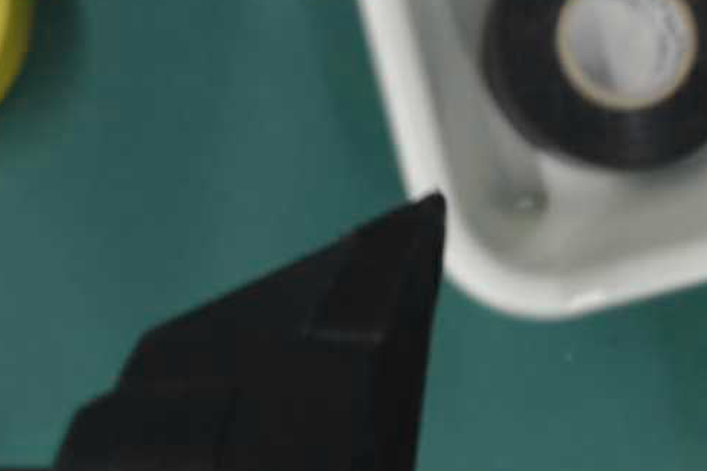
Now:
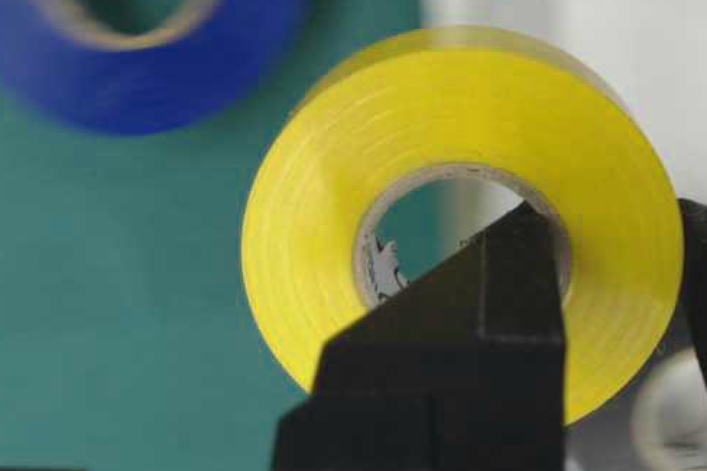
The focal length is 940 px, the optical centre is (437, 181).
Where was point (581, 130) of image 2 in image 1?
out of view
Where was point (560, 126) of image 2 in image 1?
out of view
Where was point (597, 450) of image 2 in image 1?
[522, 105]
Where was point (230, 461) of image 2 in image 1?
[176, 150]
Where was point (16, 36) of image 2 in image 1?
out of view
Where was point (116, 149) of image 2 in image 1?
out of view
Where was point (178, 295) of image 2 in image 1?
out of view
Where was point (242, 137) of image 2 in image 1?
out of view
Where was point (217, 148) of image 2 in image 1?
out of view
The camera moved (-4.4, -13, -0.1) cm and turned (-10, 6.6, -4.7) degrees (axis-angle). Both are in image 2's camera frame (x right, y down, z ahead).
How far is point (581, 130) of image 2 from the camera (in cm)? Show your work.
In image 1: out of view, so can't triangulate
Depth ≈ 14.0 cm
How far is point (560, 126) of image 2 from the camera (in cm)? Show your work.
In image 1: out of view, so can't triangulate
Depth ≈ 14.0 cm
